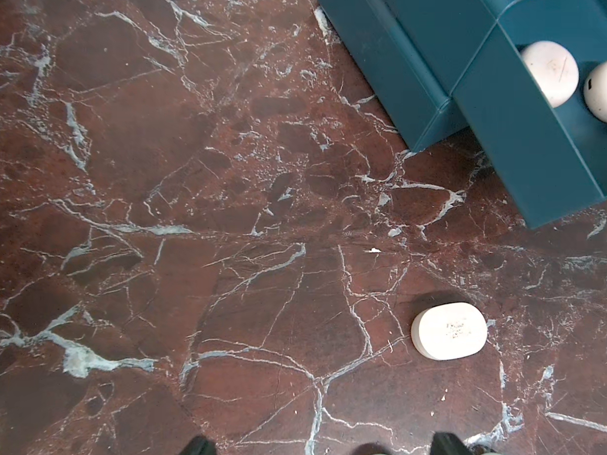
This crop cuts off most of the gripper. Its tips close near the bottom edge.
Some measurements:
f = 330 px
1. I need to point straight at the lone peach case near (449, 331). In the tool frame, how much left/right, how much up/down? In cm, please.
10.1 right, 8.0 down
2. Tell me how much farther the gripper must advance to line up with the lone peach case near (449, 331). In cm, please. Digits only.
15.0
